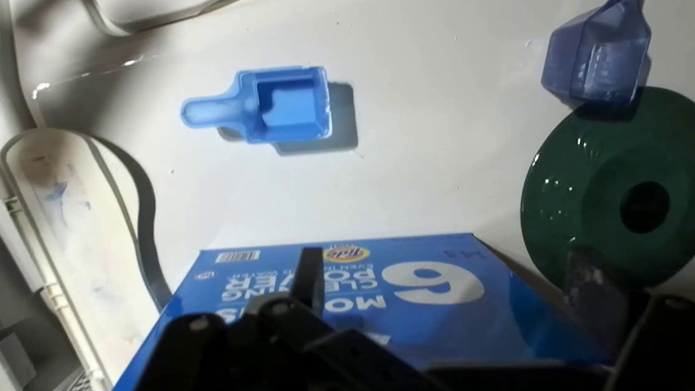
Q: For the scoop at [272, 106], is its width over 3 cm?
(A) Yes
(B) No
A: (A)
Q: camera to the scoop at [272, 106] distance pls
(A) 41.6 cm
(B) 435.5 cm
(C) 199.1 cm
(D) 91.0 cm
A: (A)
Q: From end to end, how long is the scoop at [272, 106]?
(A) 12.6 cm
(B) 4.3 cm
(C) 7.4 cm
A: (A)
